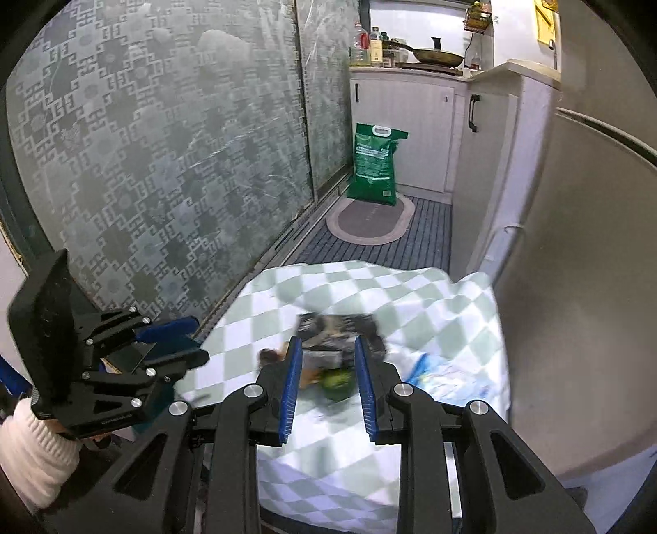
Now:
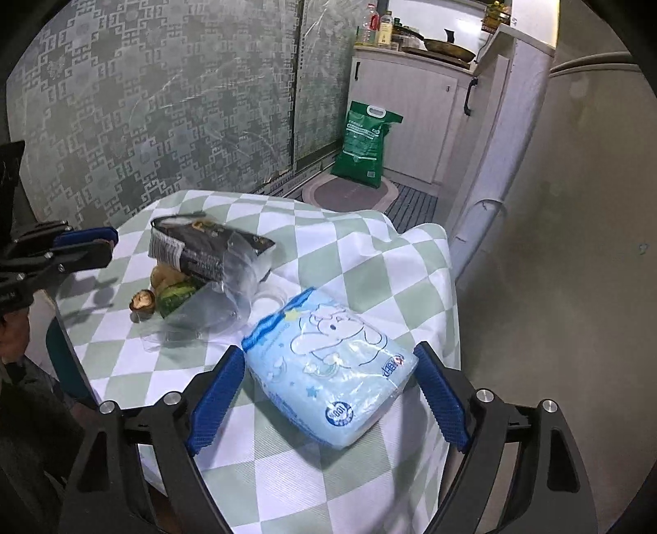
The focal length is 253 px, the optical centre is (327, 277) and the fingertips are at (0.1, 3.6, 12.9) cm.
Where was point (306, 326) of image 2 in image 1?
[435, 384]
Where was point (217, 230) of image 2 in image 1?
[354, 327]
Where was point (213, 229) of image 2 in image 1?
[352, 327]
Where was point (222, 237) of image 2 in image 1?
[362, 336]
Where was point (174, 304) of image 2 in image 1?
[343, 389]
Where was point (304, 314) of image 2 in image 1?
[431, 375]
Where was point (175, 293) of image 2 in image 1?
[340, 381]
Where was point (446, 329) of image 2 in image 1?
[502, 360]
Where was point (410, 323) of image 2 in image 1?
[482, 361]
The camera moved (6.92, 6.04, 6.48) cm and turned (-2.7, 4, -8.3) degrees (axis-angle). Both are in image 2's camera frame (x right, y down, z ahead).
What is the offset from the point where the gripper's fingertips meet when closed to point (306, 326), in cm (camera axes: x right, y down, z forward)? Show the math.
Same point in image 1: (435, 384)
Lens distortion: too large to triangulate
Estimated depth ≈ 11.4 cm
Right of the camera = (x - centre x) × depth / focal length = (306 - 327) × 11.4 / 253 = -0.9 cm
Down from the camera = (y - centre y) × depth / focal length = (326 - 277) × 11.4 / 253 = 2.2 cm
Offset = (right, down, depth) - fingertips = (-0.9, 2.2, 11.4) - (0.1, 3.6, 12.9) = (-1.0, -1.4, -1.5) cm
Is that point where the fingertips would close? maybe
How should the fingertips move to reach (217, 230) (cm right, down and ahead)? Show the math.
Same point in image 1: (354, 327)
Lens distortion: too large to triangulate
Estimated depth ≈ 14.1 cm
Right of the camera ≈ -6.7 cm
Down from the camera ≈ -2.8 cm
Offset = (right, down, depth) - fingertips = (-6.7, -2.8, 14.1) - (0.1, 3.6, 12.9) = (-6.8, -6.4, 1.2) cm
Is that point where the fingertips would close? no
